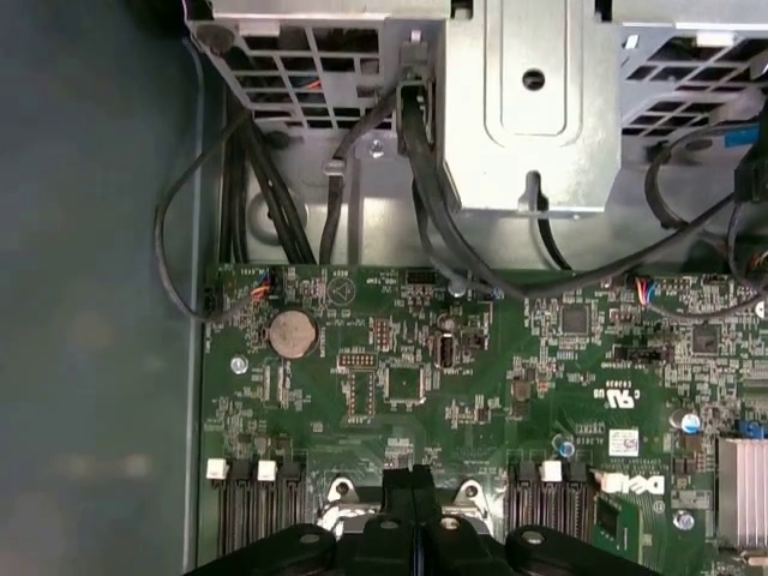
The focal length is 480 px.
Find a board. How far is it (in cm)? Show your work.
Position in the image: (473, 387)
Edges: (202, 412), (737, 427)
Span in pixels = sqrt((737 - 202)^2 + (427 - 412)^2) = 535 px
Real span: about 23.4 cm
Depth = focal length * real span / span in pixels = 480 * 23.4 / 535 = 21.0 cm
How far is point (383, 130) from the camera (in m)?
0.217
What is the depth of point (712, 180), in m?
0.225
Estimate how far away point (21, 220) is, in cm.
10.2
